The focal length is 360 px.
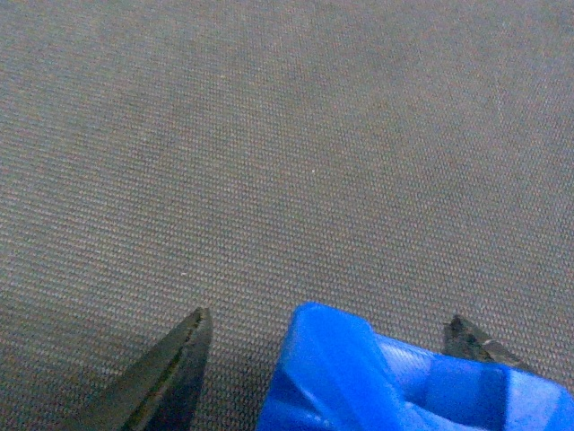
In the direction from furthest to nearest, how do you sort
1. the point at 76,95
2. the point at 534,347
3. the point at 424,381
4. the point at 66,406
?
1. the point at 76,95
2. the point at 534,347
3. the point at 66,406
4. the point at 424,381

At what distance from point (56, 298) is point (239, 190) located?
0.075 meters

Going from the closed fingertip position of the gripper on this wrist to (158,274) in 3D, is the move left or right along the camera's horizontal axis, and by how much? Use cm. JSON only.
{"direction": "left", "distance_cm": 5.7}

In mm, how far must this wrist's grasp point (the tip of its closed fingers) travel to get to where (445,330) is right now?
32

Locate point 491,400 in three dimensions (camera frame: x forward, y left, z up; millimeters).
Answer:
(67, -37, -33)

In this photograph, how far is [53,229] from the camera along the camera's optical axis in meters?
0.126

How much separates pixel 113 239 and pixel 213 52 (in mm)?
96

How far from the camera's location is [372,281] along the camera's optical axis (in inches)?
5.06

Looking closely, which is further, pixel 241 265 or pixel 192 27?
pixel 192 27

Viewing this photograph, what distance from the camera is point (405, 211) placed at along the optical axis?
0.457 ft

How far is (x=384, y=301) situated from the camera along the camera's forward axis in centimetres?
12.5

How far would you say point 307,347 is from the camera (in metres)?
0.066

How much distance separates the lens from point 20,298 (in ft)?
0.404

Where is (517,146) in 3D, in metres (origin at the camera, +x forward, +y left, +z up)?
(0.161, -0.101, 0.034)

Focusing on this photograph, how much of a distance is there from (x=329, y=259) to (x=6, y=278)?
117mm

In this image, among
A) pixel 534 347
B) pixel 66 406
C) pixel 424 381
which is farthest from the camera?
pixel 534 347

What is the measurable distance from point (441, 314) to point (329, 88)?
0.372 ft

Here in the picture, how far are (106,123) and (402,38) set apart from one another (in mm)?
145

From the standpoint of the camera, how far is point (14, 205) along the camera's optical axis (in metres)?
0.128

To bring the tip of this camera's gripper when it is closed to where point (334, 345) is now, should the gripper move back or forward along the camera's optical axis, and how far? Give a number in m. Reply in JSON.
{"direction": "back", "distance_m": 0.035}

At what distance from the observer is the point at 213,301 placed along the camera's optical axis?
13.5 cm

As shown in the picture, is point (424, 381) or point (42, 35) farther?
point (42, 35)

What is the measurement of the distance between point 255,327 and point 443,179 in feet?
0.316

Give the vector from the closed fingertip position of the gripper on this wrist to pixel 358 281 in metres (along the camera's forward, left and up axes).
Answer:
(0.027, -0.014, 0.002)

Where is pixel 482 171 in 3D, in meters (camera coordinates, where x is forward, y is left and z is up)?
(0.154, -0.081, 0.022)

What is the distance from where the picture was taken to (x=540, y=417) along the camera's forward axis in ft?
0.195

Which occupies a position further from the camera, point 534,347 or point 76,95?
point 76,95
